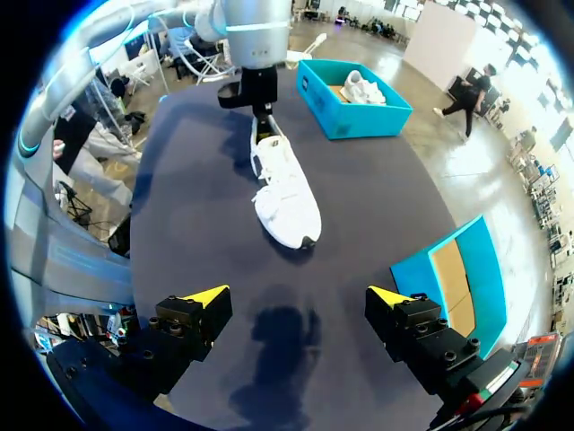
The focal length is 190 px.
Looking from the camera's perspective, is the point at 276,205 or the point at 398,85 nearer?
the point at 276,205

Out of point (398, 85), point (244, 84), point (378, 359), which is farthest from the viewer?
point (398, 85)

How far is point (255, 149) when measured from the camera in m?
0.339

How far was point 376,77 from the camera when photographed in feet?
1.832

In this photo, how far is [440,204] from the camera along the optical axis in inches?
19.98

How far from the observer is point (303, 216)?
31.1cm

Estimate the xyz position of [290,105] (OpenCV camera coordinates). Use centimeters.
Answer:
(-3.5, -42.5, 60.4)

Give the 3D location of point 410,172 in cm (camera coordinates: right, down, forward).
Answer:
(36.9, -16.0, 53.8)

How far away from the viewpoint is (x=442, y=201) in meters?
0.514

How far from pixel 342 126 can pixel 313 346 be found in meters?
0.575

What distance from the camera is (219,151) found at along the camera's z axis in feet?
1.619

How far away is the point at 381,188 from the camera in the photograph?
0.497 m

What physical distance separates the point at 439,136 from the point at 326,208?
2.816 meters

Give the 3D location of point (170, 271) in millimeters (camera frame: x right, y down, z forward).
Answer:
(-301, 119, 355)

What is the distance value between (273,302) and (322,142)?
1.515ft

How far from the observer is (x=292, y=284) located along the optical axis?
381mm

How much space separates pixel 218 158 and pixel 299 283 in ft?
1.308

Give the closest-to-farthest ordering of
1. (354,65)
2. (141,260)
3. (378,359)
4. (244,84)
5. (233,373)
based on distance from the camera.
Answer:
1. (244,84)
2. (233,373)
3. (378,359)
4. (141,260)
5. (354,65)

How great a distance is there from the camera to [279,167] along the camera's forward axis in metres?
0.321

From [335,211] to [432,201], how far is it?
1.164 ft

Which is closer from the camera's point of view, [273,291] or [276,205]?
[276,205]

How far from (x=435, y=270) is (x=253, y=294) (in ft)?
1.186

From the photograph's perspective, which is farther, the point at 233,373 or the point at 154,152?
the point at 154,152
